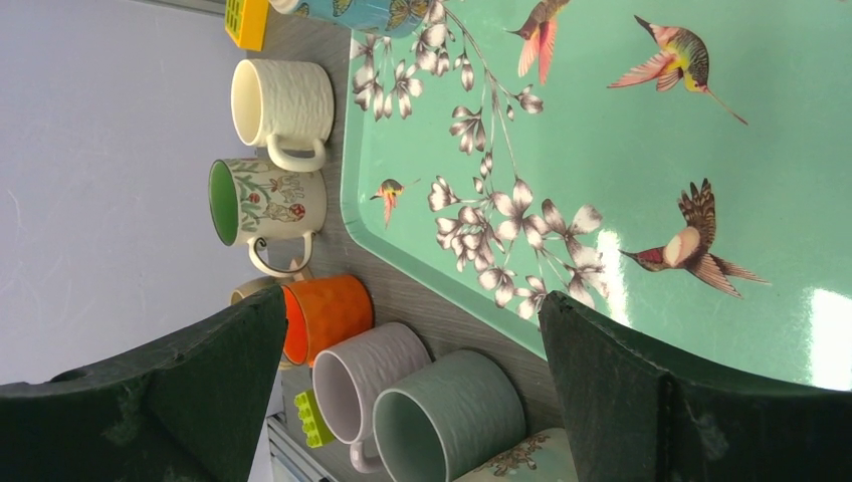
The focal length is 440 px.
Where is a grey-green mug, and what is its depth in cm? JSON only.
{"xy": [448, 414], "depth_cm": 30.9}
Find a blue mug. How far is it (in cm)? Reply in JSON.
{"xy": [389, 25], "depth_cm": 35.7}
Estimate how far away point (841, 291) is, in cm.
19.4
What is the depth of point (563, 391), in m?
0.125
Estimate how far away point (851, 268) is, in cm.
19.1
